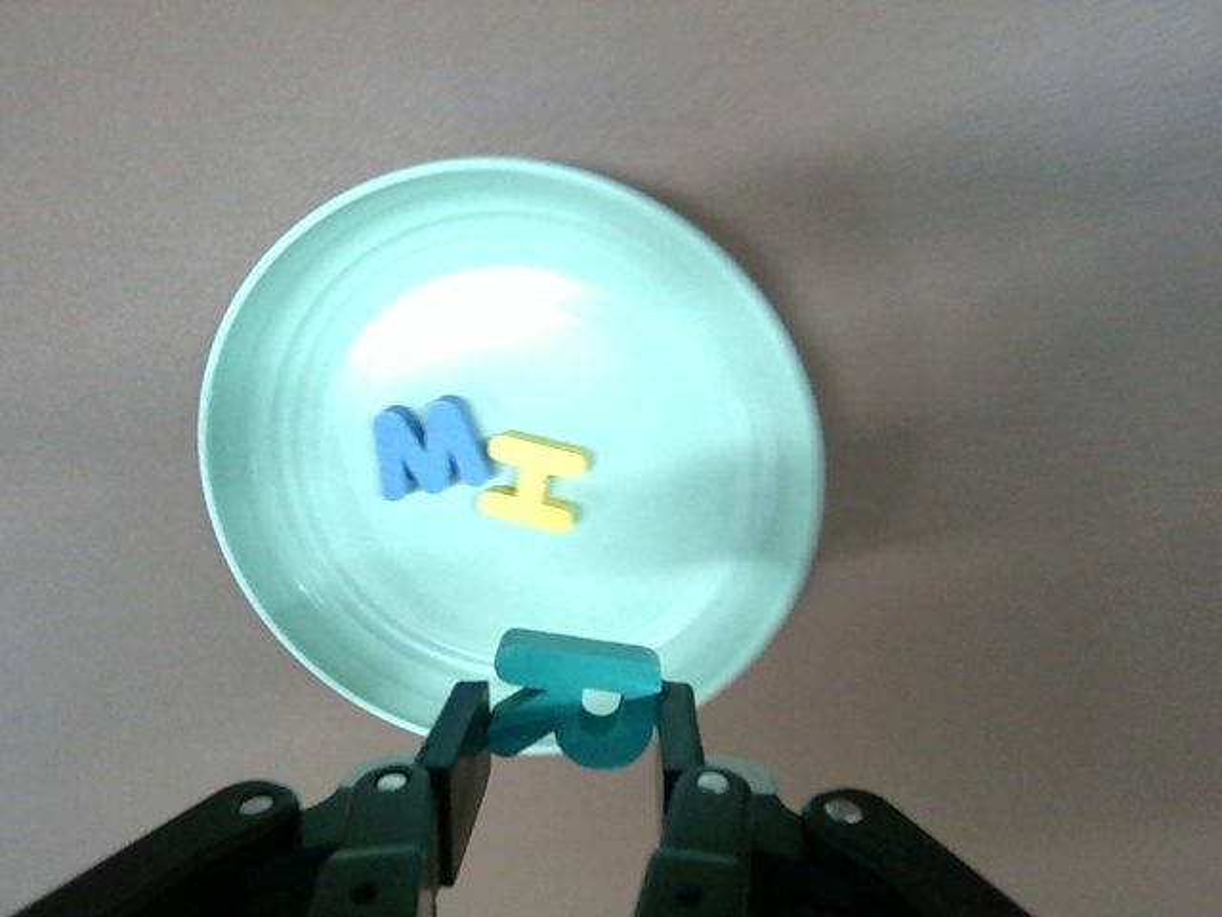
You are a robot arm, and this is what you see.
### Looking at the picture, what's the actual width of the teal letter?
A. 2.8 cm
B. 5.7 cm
A. 2.8 cm

